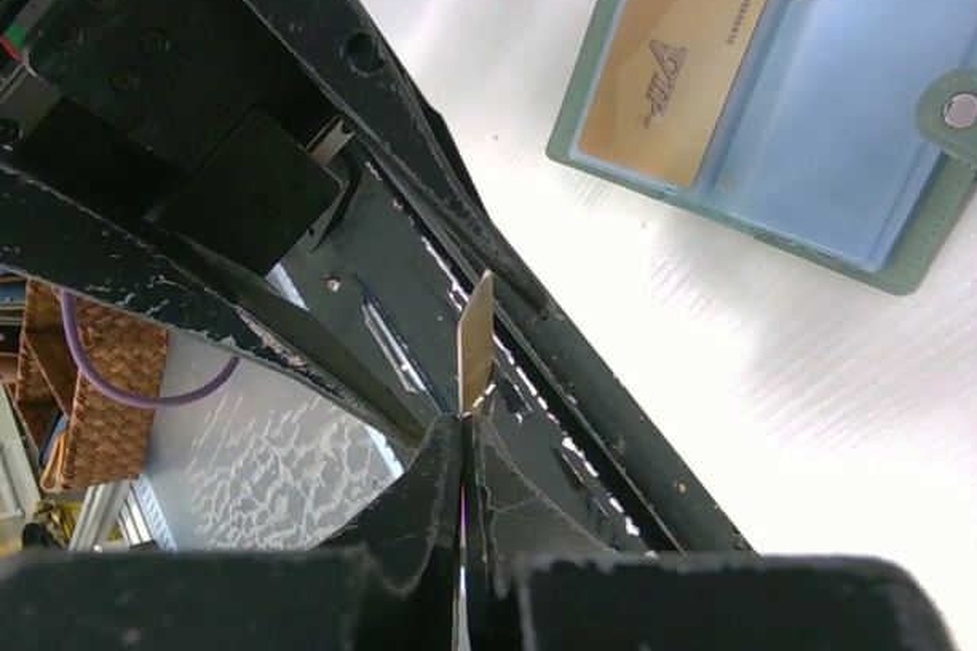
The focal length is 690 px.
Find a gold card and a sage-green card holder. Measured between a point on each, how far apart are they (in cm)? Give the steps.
Gold card: at (690, 10), depth ≈ 26.8 cm
Sage-green card holder: at (799, 99), depth ≈ 25.0 cm
Difference across the image ≈ 5.4 cm
Depth difference = 26.8 − 25.0 = 1.8 cm
Total distance = √(difference across the image² + depth difference²) = √(5.4² + 1.8²) = 5.7 cm
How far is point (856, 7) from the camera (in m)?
0.234
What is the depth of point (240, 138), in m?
0.171
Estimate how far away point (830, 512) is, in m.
0.264
